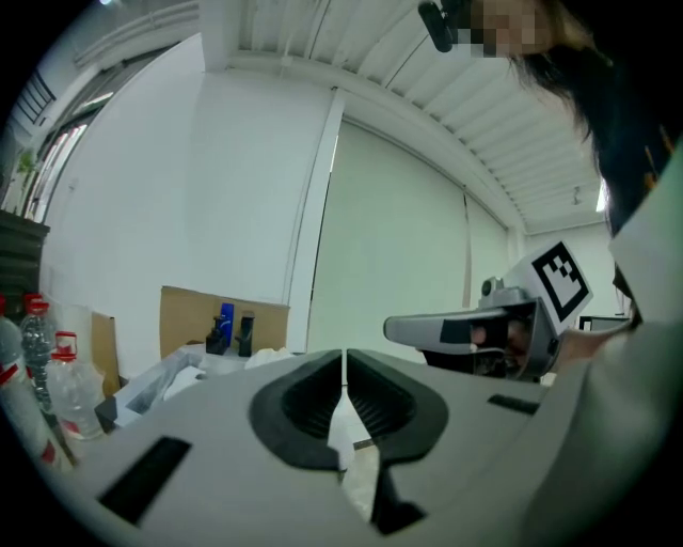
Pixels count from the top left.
viewer distance to the surface at (472, 263) (m): 1.59
viewer distance to the surface at (455, 183) (m): 1.62
viewer distance to the surface at (281, 126) (m): 0.74
viewer distance to the surface at (453, 297) (m): 1.39
viewer distance to the surface at (282, 185) (m): 0.73
viewer distance to the surface at (434, 233) (m): 1.35
the surface at (340, 146) camera depth (m): 1.06
